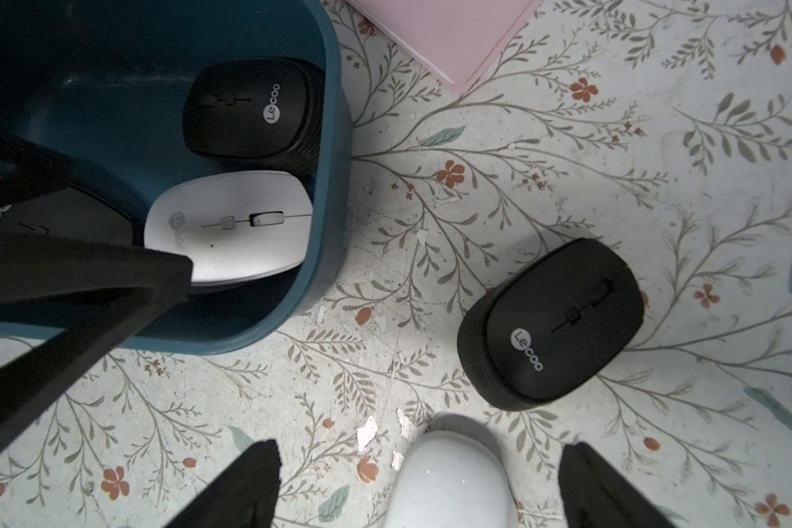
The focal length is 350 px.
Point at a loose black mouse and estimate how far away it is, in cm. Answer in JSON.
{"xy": [551, 323], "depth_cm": 16.7}
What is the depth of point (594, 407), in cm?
18.9
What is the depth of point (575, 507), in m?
0.09
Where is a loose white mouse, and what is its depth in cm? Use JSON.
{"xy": [447, 512], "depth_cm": 16.6}
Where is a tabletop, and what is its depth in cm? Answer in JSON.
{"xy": [694, 172], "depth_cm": 19.6}
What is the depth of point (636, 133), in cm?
20.1
